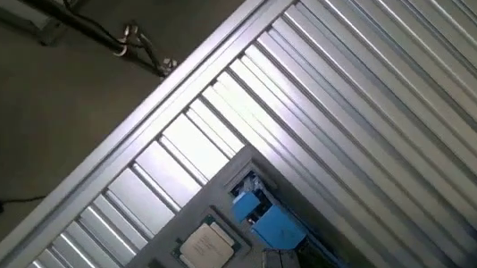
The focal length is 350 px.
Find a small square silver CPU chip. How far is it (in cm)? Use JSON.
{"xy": [207, 249], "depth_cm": 33.6}
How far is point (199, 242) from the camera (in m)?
0.337
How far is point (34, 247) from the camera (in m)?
0.357
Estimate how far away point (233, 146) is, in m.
0.359
